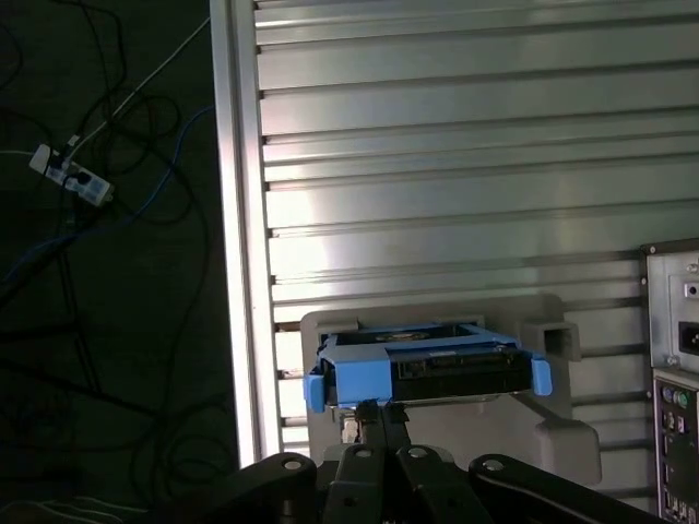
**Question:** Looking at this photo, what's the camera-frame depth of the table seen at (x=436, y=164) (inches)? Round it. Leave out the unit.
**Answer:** 14

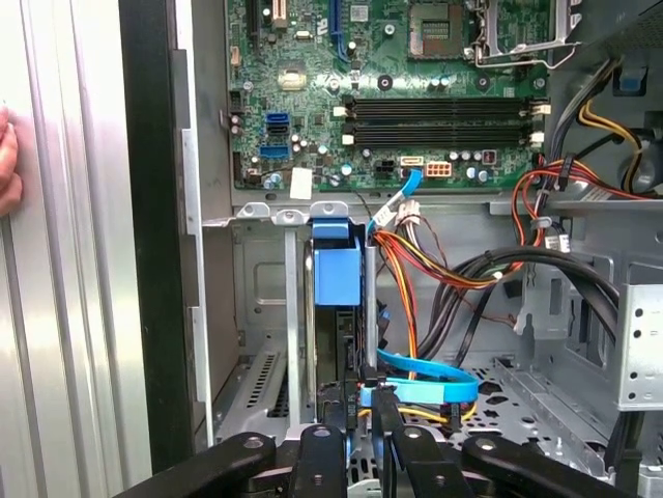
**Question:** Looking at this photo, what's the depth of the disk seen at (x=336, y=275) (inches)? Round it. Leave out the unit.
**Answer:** 8

